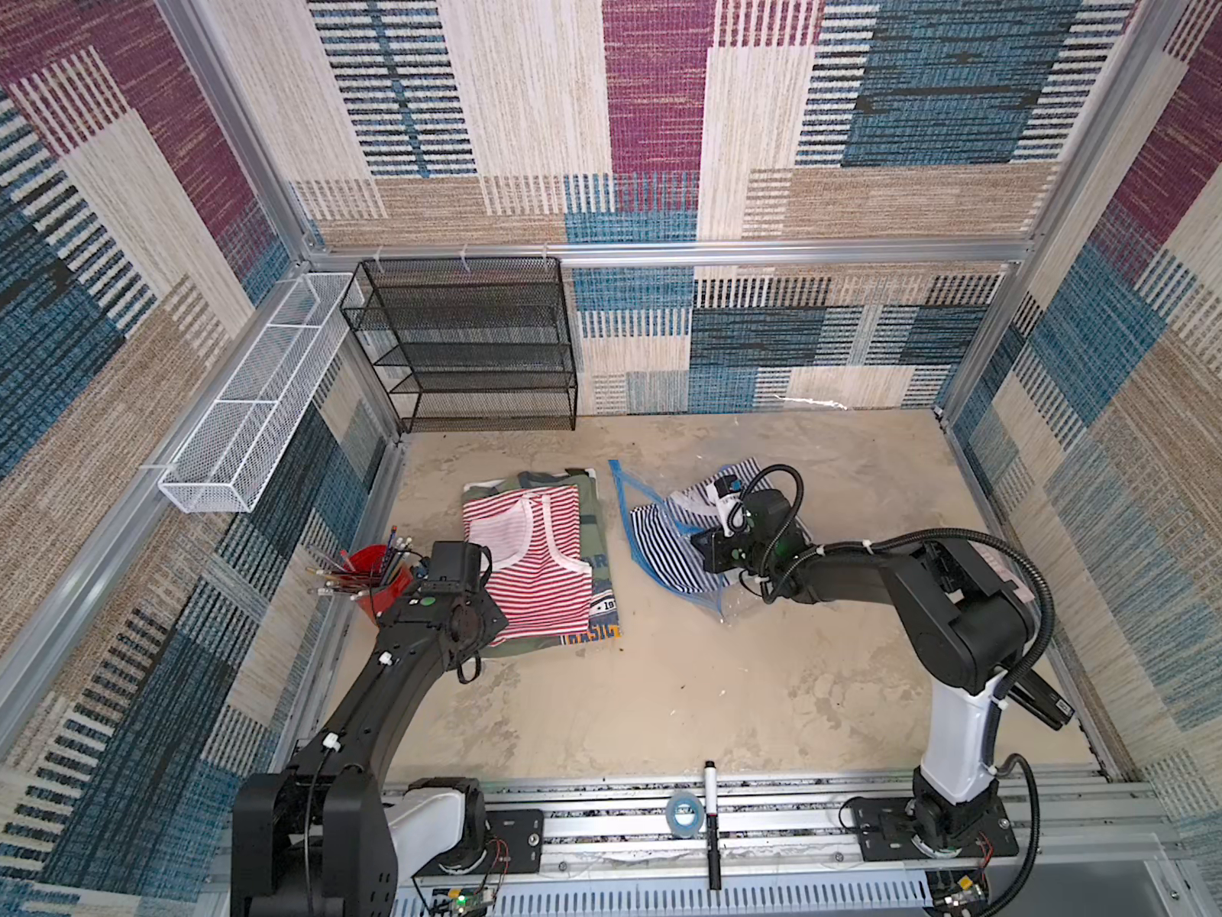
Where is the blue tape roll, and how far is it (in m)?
(683, 805), 0.776 m
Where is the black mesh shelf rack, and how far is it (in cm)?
(453, 338), 111.1 cm
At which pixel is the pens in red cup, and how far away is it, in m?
(346, 581), 0.871 m
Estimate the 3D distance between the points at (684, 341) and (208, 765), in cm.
97.6
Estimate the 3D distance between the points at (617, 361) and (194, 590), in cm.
76.2
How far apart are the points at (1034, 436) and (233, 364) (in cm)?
124.0
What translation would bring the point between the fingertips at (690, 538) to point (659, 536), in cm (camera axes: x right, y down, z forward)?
-5.3, 0.2, 4.4
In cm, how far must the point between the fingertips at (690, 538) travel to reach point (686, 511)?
8.0
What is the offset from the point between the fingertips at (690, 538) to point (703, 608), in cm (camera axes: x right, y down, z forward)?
1.5, 10.6, -6.4
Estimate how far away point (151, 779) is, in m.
0.659
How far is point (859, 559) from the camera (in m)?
0.649
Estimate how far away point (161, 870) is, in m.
0.667
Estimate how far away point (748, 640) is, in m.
0.918
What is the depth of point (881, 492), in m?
1.073
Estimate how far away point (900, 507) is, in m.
1.076
